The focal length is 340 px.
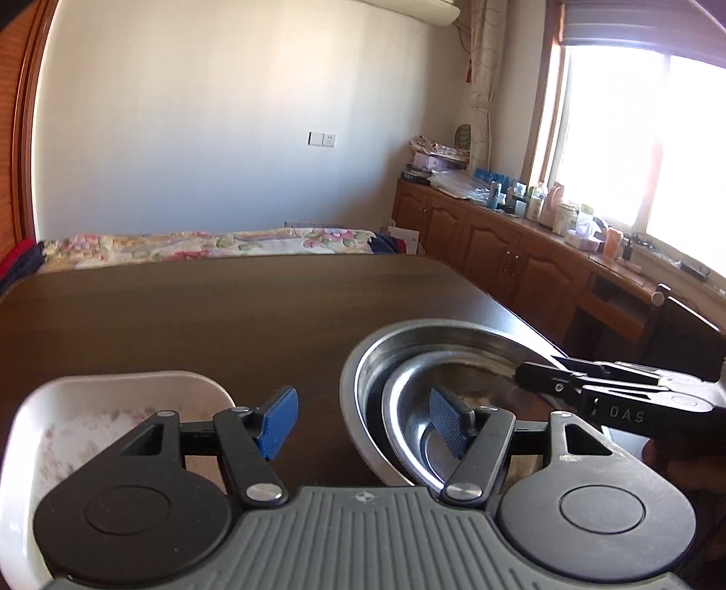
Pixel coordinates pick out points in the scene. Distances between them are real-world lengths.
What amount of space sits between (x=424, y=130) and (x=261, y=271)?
7.153ft

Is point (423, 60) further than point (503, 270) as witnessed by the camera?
Yes

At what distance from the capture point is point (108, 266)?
13.71 inches

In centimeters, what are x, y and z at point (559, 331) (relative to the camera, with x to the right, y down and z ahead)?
(77.1, 6.3, 120.0)

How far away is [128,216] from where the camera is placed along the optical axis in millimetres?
1590

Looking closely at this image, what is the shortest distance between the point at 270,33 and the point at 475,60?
4.238 feet

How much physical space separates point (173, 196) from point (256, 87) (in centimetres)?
80.2

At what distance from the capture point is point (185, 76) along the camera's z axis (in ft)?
4.383

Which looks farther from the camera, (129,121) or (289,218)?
(289,218)

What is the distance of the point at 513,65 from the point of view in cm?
154.0

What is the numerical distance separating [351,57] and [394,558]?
2.306 metres

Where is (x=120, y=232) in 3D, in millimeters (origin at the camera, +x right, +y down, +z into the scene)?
(-1499, -506, 1608)

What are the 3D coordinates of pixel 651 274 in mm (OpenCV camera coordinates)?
(1236, -177, 1076)

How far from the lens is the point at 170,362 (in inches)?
9.19

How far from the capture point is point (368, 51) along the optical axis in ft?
5.463

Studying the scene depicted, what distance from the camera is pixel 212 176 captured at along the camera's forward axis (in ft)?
5.657

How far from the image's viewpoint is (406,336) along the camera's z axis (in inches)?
8.08

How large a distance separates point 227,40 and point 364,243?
4.884 ft

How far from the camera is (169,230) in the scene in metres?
1.761

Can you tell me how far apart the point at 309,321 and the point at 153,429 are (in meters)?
0.245

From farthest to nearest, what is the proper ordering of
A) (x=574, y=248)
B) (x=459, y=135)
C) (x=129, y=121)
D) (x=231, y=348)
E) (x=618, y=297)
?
1. (x=459, y=135)
2. (x=129, y=121)
3. (x=574, y=248)
4. (x=618, y=297)
5. (x=231, y=348)

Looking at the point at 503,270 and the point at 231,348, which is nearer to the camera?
the point at 231,348

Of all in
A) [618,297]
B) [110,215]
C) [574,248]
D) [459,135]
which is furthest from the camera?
[459,135]
